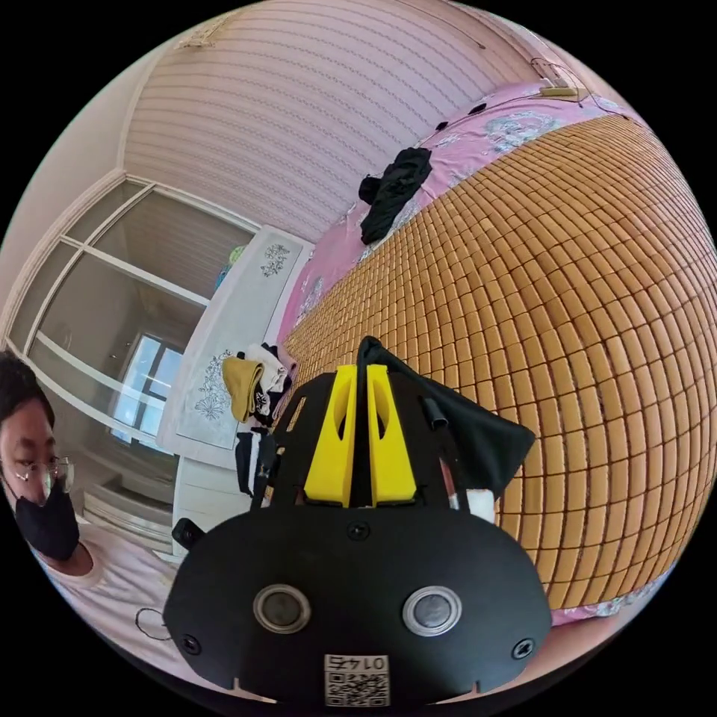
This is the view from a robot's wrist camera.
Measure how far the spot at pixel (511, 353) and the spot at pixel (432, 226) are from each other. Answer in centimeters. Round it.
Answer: Around 36 cm.
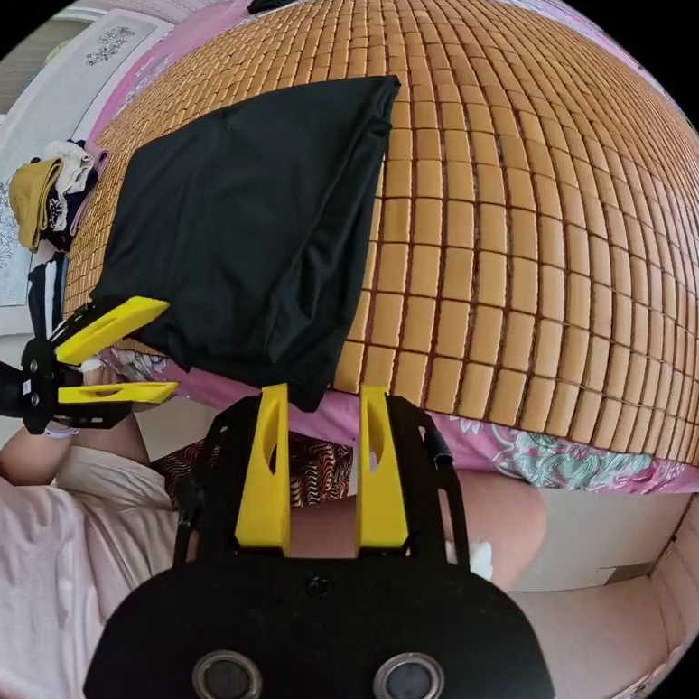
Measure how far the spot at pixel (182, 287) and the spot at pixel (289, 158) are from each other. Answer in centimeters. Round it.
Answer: Around 16 cm.
